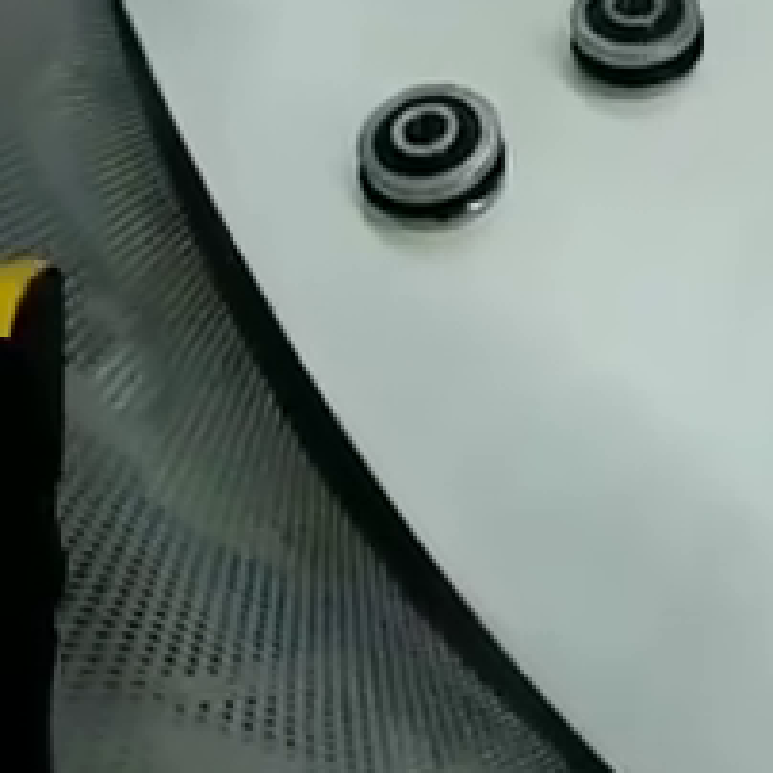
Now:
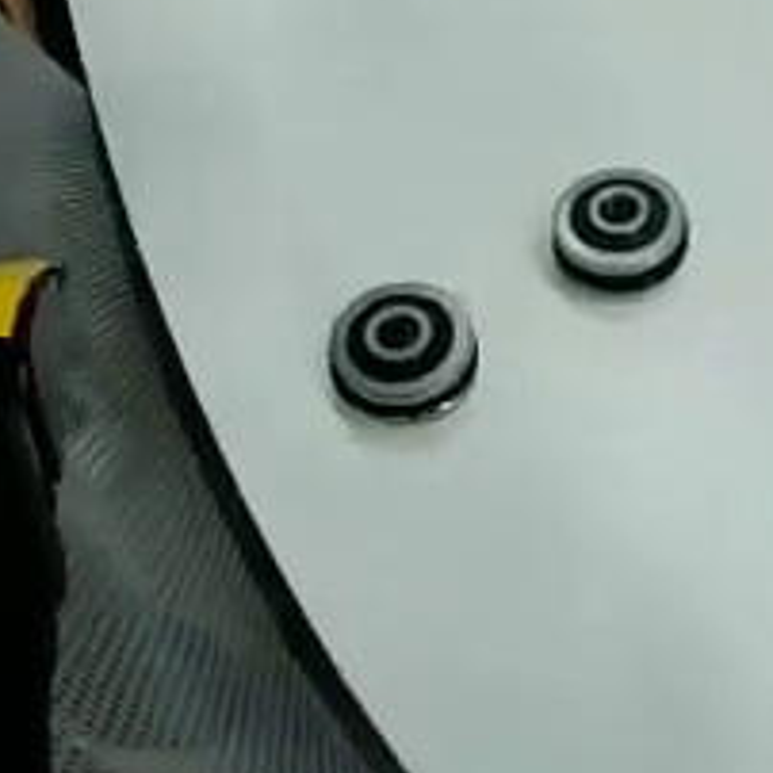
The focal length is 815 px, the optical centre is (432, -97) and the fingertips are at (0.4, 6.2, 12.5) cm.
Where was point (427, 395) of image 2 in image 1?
[456, 191]
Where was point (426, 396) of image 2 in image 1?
[455, 191]
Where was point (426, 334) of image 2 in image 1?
[453, 130]
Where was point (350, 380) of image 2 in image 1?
[377, 181]
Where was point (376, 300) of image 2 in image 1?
[402, 102]
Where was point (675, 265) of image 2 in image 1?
[692, 60]
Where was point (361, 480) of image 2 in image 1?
[394, 294]
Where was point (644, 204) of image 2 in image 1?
[659, 0]
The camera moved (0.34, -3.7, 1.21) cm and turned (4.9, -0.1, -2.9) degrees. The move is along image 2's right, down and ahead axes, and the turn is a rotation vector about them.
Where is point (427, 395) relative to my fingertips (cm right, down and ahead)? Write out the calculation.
In image 1: (456, 191)
Lens distortion: too large to triangulate
Estimated depth ≈ 19.2 cm
Right of the camera ≈ -0.1 cm
Down from the camera ≈ 13.3 cm
From the fingertips = (right, down, depth) - fingertips = (-0.1, 13.3, 19.2) - (0.4, 6.2, 12.5) = (-0.5, 7.1, 6.7) cm
Between the fingers? no
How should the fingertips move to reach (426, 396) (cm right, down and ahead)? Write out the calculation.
In image 1: (455, 191)
Lens distortion: too large to triangulate
Estimated depth ≈ 19.2 cm
Right of the camera ≈ -0.2 cm
Down from the camera ≈ 13.4 cm
From the fingertips = (right, down, depth) - fingertips = (-0.2, 13.4, 19.2) - (0.4, 6.2, 12.5) = (-0.6, 7.2, 6.7) cm
Between the fingers? no
